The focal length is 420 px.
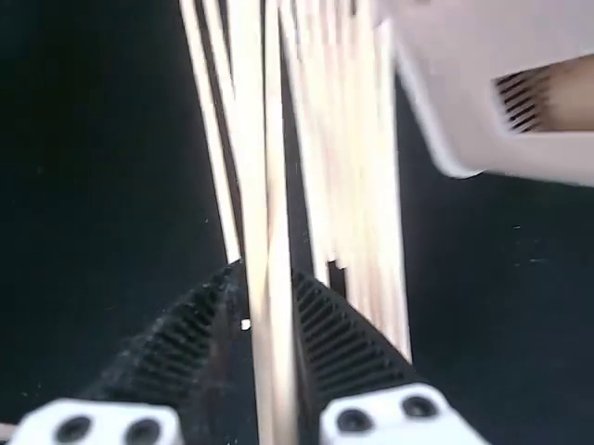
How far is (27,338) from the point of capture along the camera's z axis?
0.20 m

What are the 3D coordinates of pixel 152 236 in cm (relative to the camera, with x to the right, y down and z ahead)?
(-6.6, 1.0, 20.0)

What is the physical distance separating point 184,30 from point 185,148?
0.168 ft

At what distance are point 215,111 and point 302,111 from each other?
4.0 centimetres

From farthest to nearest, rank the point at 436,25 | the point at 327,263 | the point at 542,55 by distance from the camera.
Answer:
the point at 327,263
the point at 436,25
the point at 542,55

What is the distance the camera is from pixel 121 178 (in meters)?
0.19

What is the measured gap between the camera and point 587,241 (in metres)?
0.24

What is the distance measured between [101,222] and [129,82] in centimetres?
6.4

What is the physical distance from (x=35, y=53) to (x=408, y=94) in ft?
0.55

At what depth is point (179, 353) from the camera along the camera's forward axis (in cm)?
9.3

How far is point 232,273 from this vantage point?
12.6cm

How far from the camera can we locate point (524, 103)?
158mm

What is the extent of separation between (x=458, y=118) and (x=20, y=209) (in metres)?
0.20

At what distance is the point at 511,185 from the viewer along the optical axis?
223 mm

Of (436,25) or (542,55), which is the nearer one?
(542,55)

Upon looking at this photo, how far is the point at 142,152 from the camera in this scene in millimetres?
192

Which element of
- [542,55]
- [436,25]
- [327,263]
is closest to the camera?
[542,55]

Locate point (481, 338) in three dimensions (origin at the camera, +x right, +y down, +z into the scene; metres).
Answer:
(0.107, 0.069, 0.238)

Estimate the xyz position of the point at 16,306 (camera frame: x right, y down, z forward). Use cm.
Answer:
(-12.8, 4.2, 19.6)

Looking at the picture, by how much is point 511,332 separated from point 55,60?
0.881 feet

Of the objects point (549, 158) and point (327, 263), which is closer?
point (549, 158)

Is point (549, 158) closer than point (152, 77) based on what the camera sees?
Yes

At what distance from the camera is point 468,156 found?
19.7 cm
